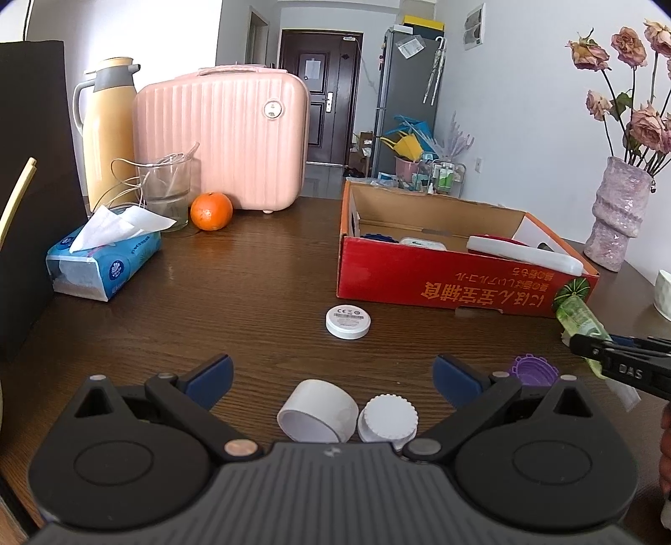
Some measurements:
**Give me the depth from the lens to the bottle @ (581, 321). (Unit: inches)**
approximately 8.7 in

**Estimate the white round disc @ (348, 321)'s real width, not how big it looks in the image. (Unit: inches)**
approximately 1.6 in

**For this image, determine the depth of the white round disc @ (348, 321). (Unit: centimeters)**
approximately 27.9 cm

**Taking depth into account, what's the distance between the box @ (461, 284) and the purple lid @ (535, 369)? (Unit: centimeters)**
approximately 11.6 cm

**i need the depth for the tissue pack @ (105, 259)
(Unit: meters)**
approximately 0.263 m

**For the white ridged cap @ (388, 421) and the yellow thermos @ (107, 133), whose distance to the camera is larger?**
the yellow thermos

